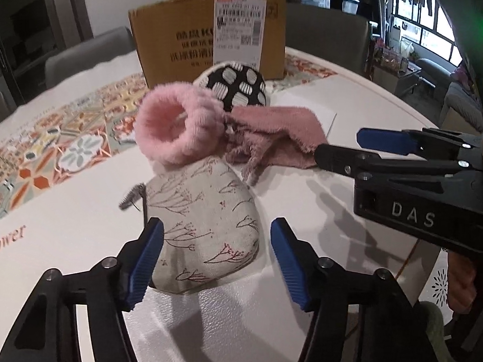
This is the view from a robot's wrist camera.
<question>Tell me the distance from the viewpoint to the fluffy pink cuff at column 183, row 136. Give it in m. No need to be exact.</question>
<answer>0.16 metres.</answer>
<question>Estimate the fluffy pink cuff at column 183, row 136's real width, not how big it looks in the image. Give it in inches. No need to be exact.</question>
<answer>Probably around 3 inches.</answer>
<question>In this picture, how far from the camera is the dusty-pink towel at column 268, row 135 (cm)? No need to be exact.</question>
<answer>Its depth is about 17 centimetres.</answer>
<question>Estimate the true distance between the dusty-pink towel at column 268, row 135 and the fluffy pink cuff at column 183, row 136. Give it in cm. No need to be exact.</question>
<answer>That's roughly 7 centimetres.</answer>
